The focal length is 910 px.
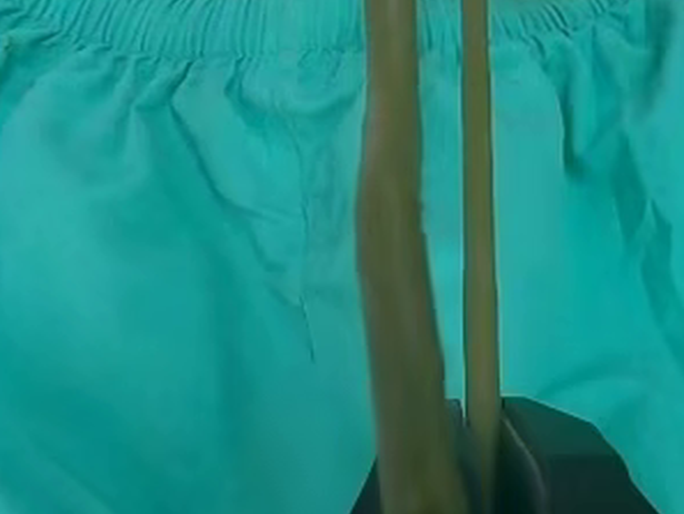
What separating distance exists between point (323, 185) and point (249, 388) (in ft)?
0.149

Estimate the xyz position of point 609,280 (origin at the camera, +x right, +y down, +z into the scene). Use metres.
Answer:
(0.054, 0.005, 0.179)

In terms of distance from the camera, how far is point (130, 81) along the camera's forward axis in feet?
0.695

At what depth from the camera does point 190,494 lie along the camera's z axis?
0.163 m

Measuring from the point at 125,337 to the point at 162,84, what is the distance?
0.206ft

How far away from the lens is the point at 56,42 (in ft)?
0.719

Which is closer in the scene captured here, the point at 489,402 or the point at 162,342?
the point at 489,402

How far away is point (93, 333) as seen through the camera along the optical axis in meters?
0.178

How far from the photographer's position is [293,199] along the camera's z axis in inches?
7.49

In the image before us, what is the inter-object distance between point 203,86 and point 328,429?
0.279 feet

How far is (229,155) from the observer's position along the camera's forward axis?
19.6 centimetres

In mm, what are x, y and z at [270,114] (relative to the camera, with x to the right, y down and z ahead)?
(-15, -30, 201)

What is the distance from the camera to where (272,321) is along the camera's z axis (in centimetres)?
17.8

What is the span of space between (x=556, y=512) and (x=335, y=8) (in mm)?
166

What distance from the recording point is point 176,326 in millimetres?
179

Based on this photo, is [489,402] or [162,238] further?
[162,238]

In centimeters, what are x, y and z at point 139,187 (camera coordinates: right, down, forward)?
(-4.2, -1.4, 19.4)

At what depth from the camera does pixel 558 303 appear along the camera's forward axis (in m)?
0.176

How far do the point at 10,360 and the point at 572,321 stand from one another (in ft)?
0.356

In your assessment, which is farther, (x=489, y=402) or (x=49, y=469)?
(x=49, y=469)

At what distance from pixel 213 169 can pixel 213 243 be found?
0.017 meters
